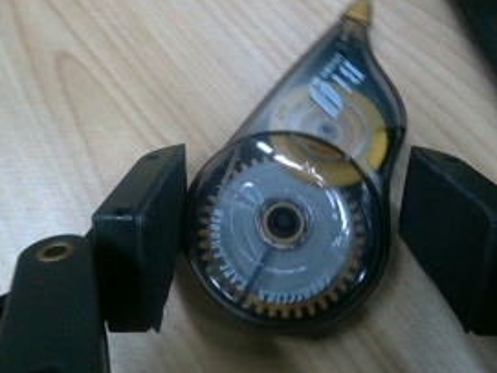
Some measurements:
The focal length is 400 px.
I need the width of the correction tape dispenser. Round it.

roughly 4 centimeters

